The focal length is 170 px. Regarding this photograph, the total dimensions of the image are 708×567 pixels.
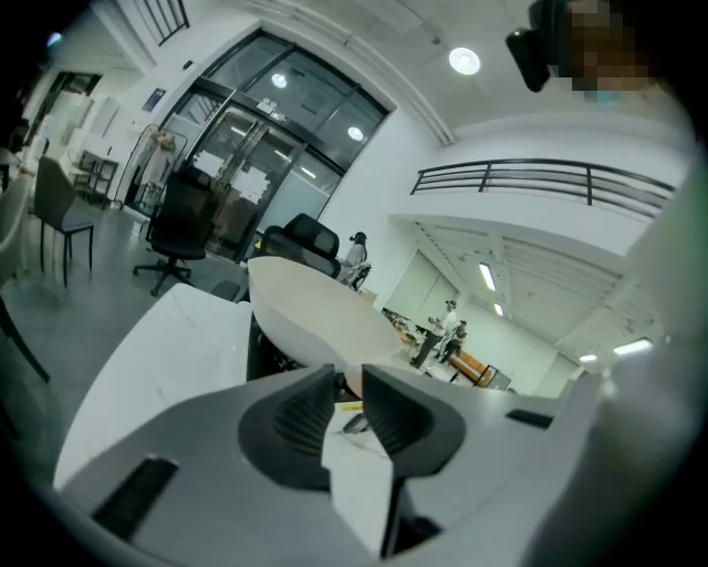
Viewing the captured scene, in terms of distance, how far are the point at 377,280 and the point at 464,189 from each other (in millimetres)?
2416

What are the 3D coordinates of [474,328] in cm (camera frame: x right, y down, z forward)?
(432.9, 158.8, 503.8)

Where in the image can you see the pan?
(315, 316)

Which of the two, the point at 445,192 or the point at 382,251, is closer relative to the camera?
the point at 445,192

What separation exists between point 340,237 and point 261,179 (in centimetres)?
169.4

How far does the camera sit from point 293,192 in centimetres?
262.2

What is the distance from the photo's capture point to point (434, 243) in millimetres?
3907

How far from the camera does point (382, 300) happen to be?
154.06 inches

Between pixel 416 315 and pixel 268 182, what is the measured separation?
5.006 m

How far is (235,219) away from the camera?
2.362m

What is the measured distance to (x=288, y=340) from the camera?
186 millimetres

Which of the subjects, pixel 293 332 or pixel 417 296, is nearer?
pixel 293 332

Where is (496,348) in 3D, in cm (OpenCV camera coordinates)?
(465.3, 208.9, 419.0)

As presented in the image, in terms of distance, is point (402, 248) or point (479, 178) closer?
point (479, 178)

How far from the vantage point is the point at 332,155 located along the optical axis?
101.64 inches

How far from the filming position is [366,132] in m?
2.713

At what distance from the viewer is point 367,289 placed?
363.3 cm

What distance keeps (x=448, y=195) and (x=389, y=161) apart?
4.632ft
